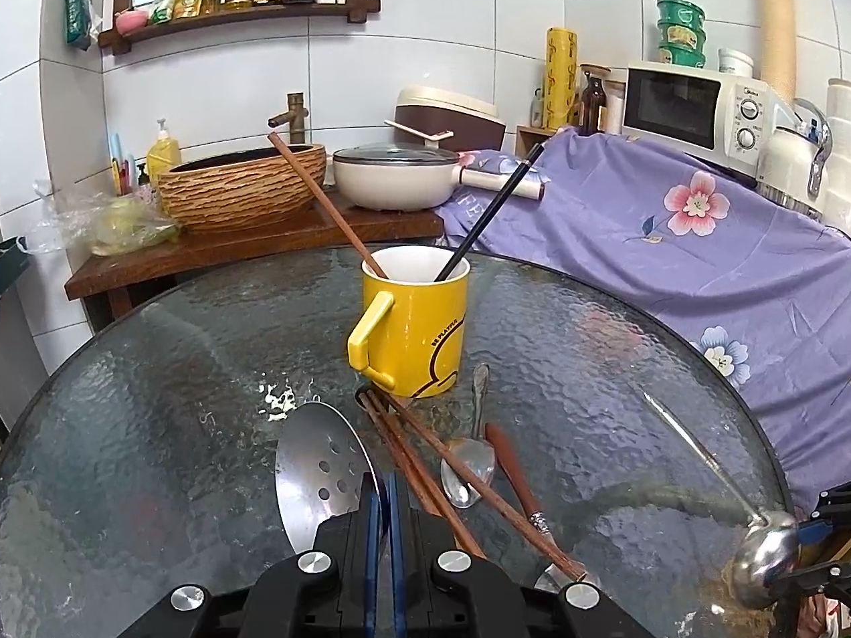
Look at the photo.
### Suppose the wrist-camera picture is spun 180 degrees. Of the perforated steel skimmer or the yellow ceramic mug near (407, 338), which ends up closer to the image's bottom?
the yellow ceramic mug

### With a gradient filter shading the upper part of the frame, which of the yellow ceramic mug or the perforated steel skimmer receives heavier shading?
the yellow ceramic mug

